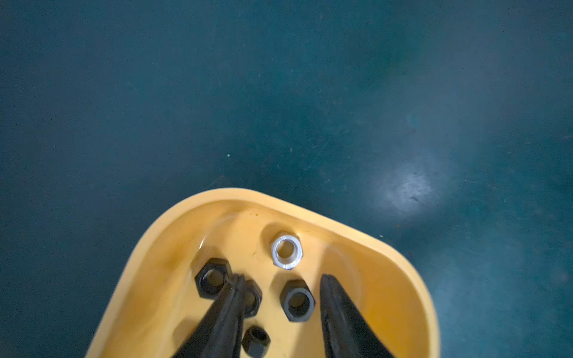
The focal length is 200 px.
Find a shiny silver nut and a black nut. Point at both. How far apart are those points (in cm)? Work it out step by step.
Shiny silver nut: pixel (287, 248), depth ≈ 16.0 cm
Black nut: pixel (297, 300), depth ≈ 15.5 cm
Gap in the image plane ≈ 3.7 cm
Depth gap = 16.0 − 15.5 = 0.5 cm
Total distance = √(gap in the image plane² + depth gap²) = √(3.7² + 0.5²) = 3.7 cm
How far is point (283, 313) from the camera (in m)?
0.155
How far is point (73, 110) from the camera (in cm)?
15.5
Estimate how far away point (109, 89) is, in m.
0.159
